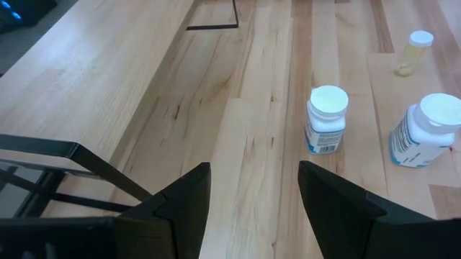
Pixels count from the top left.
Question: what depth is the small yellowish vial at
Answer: 30.3cm

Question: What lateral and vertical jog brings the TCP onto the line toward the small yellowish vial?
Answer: 23.7cm to the right, 6.8cm up

